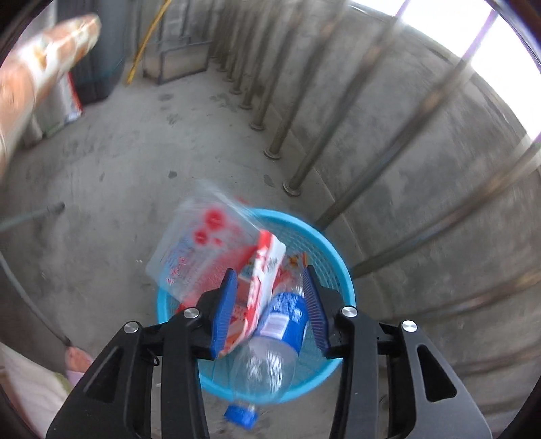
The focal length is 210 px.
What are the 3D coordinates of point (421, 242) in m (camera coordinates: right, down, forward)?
(0.262, 0.034, 0.284)

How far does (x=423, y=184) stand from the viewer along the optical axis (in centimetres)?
36.5

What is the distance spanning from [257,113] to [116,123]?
55.1cm

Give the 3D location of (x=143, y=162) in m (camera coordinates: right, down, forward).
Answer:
(-0.375, -0.181, 0.526)

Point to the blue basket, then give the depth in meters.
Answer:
(341,269), 0.276 meters

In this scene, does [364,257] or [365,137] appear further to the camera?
[364,257]

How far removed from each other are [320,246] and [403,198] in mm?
300

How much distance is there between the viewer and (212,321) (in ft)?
0.25

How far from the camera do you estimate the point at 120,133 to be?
55.1cm

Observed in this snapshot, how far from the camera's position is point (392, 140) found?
0.950ft

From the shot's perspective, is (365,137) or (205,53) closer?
(365,137)

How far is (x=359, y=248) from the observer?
58.1cm

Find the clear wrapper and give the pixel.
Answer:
[199, 243]

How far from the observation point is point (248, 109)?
769 millimetres

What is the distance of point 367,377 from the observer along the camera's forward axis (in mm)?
44

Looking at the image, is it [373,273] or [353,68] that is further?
[373,273]

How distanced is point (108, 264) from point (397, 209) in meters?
0.72

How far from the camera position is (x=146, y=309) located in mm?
364

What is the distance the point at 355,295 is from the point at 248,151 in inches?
21.43
